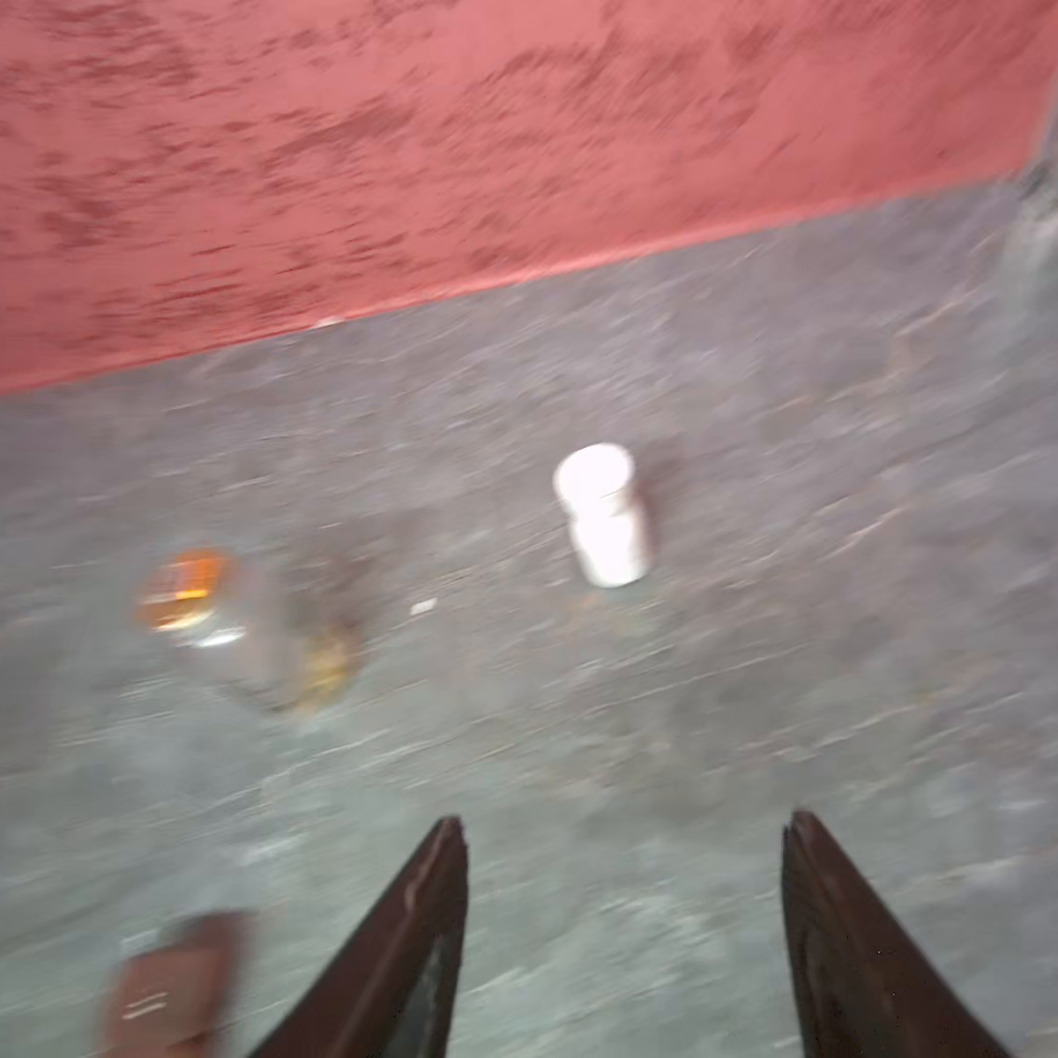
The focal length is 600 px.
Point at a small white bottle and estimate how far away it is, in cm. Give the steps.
Location: (594, 475)
Edges: (570, 526), (641, 504)
Apparent size = √((641 − 570)² + (526 − 504)²) = 74 px
Physical size ≈ 3.7 cm
Depth = focal length × physical size / apparent size = 600 × 3.7 / 74 = 30.0 cm
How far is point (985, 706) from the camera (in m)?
0.258
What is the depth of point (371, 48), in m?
0.396
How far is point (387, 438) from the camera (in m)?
0.419
